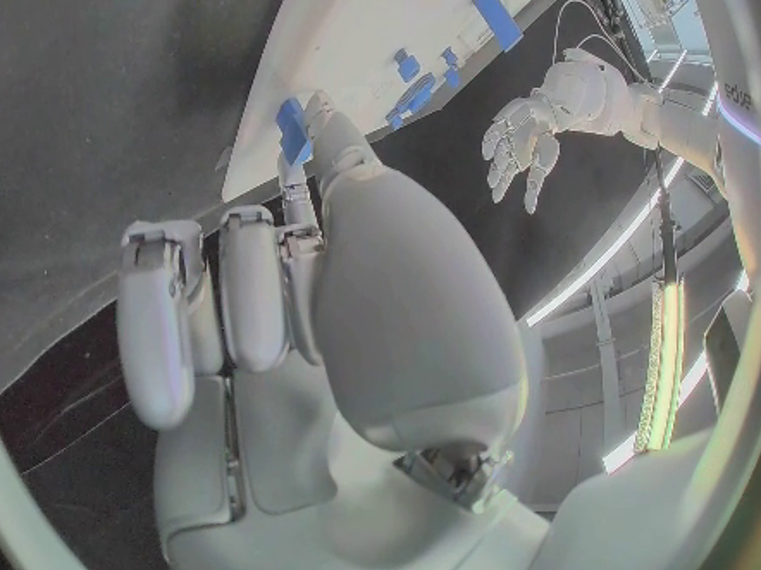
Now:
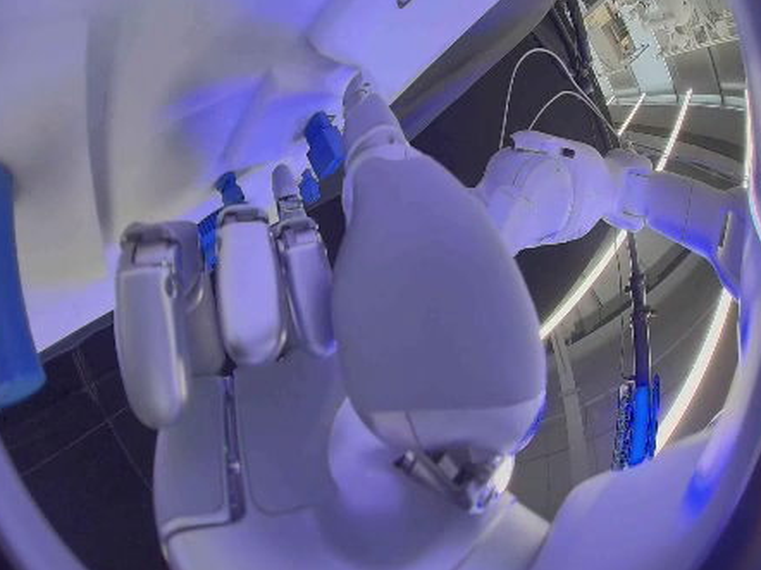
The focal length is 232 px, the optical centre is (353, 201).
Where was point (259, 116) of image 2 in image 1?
[479, 18]
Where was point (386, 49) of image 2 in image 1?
out of view
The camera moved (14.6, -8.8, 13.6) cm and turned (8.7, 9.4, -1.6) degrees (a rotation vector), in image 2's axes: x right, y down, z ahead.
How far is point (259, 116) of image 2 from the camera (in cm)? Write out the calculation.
Match in image 1: (479, 18)
Lens distortion: too large to triangulate
Depth: about 10.0 cm
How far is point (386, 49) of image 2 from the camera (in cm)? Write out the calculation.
Match in image 1: out of view, so can't triangulate
Depth: about 12.5 cm
